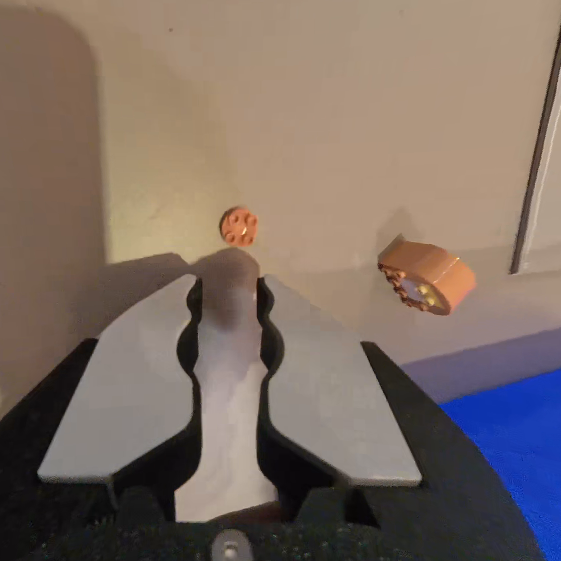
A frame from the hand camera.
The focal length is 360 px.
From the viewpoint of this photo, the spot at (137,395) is 7.2 cm away.
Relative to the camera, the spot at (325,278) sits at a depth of 17.5 cm.
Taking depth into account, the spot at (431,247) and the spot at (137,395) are 14.3 cm apart.
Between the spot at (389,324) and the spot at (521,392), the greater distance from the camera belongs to the spot at (521,392).
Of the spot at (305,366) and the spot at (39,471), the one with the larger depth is the spot at (305,366).
